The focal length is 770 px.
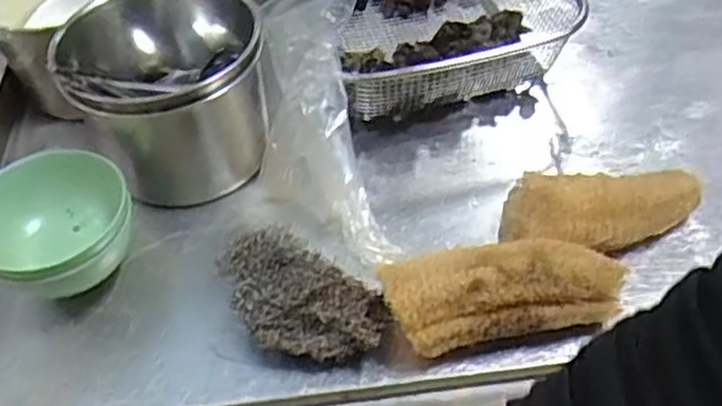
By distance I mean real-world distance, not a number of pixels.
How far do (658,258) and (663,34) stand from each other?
27.4cm

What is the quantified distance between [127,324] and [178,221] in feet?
0.33

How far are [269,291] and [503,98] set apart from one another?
301mm

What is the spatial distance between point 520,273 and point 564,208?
67mm

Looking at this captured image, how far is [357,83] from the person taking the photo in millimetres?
613

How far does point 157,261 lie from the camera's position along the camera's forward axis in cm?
58.9

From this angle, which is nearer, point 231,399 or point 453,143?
point 231,399

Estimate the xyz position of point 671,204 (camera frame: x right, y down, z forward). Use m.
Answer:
(0.221, 0.001, 0.544)

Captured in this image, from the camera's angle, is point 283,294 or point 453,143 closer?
point 283,294

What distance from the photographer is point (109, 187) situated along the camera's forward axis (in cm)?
57.8

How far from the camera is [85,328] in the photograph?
1.802 feet

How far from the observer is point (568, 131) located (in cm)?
65.8

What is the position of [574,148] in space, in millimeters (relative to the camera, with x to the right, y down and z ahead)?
(178, -45, 636)

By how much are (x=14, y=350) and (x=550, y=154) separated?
434 millimetres

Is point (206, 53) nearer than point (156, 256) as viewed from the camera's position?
No

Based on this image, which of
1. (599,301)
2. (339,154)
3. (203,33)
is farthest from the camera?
(203,33)

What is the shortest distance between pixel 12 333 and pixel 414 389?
28.8cm

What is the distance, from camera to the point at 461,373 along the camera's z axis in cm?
50.2

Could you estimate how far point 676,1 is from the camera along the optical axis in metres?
0.77

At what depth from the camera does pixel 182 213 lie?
61.6cm

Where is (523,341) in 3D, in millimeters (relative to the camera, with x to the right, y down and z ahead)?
(106, 91, 500)

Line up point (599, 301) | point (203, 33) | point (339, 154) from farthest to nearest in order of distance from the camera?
1. point (203, 33)
2. point (339, 154)
3. point (599, 301)

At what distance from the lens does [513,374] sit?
500 mm
